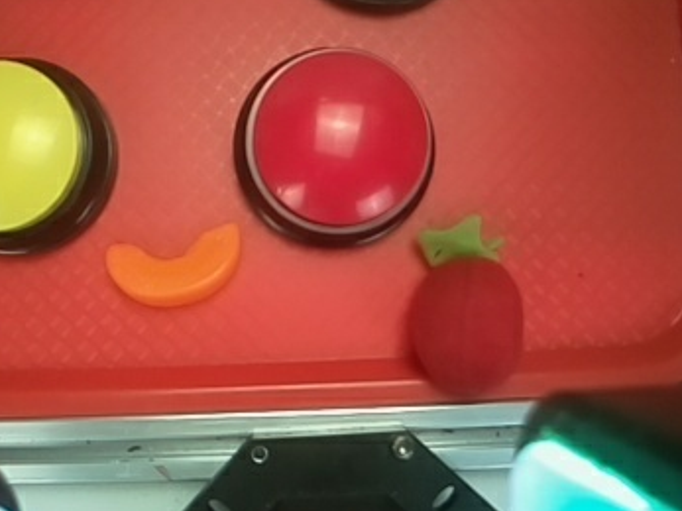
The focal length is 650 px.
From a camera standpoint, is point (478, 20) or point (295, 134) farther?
point (478, 20)

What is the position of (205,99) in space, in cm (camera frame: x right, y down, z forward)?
(-6.0, -7.0, 28.5)

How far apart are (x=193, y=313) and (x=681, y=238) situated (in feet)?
0.732

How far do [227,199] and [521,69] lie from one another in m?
0.145

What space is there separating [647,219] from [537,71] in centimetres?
8.3

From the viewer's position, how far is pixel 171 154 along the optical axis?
0.283 m

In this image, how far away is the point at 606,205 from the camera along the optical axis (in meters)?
0.301

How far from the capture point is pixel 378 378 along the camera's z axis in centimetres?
27.9

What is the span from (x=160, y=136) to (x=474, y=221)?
0.468 ft

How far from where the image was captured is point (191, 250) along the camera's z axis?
274 millimetres

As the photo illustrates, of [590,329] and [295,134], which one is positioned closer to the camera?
[295,134]

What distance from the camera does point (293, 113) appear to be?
0.258 meters

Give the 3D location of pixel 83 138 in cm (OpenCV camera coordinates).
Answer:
(-10.2, -4.7, 25.1)

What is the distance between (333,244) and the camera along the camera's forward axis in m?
0.282

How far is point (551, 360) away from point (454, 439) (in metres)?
0.055

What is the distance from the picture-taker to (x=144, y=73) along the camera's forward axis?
0.283m

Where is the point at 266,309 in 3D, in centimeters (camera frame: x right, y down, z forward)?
(-3.3, 2.4, 28.5)

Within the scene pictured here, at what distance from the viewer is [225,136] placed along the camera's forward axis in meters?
0.285

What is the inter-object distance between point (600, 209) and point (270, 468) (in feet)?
0.606

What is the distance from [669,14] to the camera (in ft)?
1.013

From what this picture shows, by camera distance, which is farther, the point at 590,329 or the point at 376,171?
the point at 590,329
